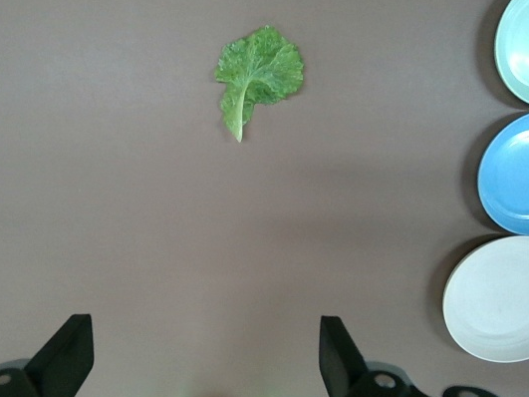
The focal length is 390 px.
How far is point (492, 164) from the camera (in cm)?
60.2
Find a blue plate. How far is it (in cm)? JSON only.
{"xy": [518, 173], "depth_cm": 60.5}
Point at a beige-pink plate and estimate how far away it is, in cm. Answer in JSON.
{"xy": [498, 299], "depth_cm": 64.9}
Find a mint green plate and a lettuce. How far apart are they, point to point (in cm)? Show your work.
Mint green plate: pixel (526, 43), depth ≈ 56.5 cm
Lettuce: pixel (259, 70), depth ≈ 57.9 cm
Gap across the image ≈ 39.5 cm
Depth gap = 57.9 − 56.5 = 1.4 cm
Straight-line distance = √(gap across the image² + depth gap²) = √(39.5² + 1.4²) = 39.5 cm
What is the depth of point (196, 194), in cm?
63.6
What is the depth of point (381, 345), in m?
0.683
